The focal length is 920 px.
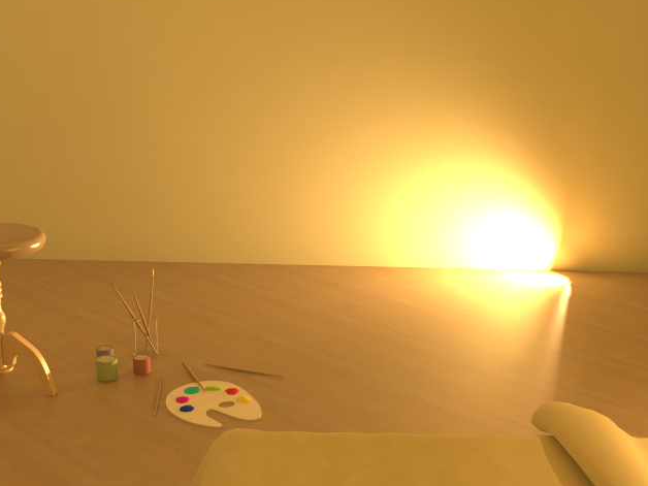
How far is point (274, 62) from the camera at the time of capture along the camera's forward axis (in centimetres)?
452

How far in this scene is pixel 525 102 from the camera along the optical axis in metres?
4.57

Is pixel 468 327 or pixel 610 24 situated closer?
pixel 468 327

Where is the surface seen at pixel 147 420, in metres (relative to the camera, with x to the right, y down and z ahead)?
(-0.57, 0.57, 2.94)

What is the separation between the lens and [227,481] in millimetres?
1725

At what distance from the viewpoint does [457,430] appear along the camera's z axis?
291 centimetres

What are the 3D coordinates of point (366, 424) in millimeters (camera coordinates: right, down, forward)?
(139, 590, 2938)

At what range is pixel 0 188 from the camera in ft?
15.3

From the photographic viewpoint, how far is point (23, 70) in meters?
4.52

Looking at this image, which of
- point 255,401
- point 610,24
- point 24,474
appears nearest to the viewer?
point 24,474

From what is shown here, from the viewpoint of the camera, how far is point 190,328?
3790 millimetres

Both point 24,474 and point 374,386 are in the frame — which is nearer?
point 24,474

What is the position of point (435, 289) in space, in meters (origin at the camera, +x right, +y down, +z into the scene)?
(0.54, 0.22, 4.40)

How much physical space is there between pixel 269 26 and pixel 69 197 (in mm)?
1320

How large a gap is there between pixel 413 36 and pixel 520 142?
0.75m

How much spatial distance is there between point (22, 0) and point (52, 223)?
1.08 meters

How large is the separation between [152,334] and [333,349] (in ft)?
2.31

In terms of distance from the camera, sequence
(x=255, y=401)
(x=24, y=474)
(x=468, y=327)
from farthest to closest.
1. (x=468, y=327)
2. (x=255, y=401)
3. (x=24, y=474)

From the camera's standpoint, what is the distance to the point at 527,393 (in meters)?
3.21

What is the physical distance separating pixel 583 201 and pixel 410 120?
1.00m

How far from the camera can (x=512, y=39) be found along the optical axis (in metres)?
4.49

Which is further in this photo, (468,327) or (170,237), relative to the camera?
(170,237)

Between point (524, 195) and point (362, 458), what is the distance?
3089 mm
